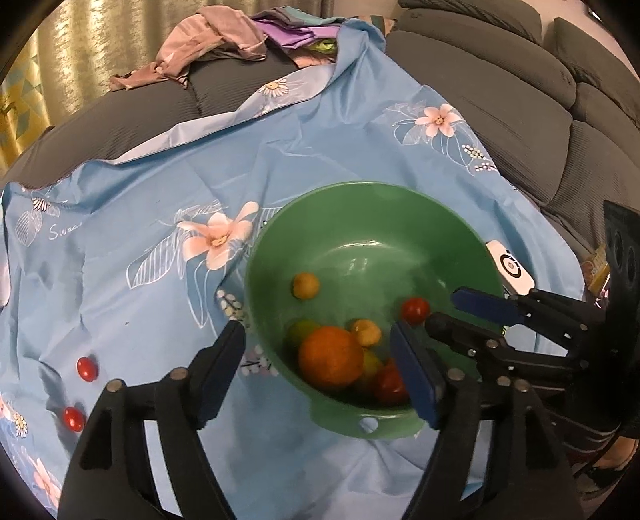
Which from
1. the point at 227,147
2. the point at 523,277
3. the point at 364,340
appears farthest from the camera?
the point at 227,147

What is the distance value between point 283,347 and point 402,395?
9.7cm

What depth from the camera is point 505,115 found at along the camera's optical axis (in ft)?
1.413

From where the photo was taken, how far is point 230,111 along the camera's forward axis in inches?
17.32

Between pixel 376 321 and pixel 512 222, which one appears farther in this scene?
pixel 512 222

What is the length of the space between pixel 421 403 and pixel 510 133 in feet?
2.303

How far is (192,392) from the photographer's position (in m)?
0.065

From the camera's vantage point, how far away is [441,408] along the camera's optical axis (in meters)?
0.063

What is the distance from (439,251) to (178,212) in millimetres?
344

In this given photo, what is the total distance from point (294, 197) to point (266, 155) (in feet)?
0.324

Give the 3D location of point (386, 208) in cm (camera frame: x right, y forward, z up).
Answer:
(6.8, 24.5, 5.5)

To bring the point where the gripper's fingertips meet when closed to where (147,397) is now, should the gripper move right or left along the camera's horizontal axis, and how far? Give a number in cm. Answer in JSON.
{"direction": "left", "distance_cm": 6.1}

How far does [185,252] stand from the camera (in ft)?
0.769

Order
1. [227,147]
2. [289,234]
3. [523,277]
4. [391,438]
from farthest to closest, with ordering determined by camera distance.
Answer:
[227,147], [523,277], [289,234], [391,438]

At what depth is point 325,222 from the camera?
241mm

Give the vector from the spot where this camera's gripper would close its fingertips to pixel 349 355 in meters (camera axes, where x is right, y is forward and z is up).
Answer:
(0.019, 0.019, -0.026)

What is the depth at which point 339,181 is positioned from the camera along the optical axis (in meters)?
0.366

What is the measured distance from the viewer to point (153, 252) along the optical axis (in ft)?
0.755

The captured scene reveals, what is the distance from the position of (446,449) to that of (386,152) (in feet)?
1.655

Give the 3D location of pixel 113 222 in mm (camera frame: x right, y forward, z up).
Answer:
(-348, 298, 65)

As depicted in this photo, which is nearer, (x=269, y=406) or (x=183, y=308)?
(x=269, y=406)

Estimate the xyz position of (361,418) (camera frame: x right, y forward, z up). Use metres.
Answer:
(0.022, 0.113, -0.086)

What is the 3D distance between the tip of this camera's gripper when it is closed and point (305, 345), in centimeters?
3.2

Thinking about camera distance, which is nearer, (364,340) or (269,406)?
(269,406)

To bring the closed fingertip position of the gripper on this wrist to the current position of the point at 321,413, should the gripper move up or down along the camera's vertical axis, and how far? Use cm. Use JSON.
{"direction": "down", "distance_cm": 5.1}

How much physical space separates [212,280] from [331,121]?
0.473 m

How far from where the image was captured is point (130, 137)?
330 mm
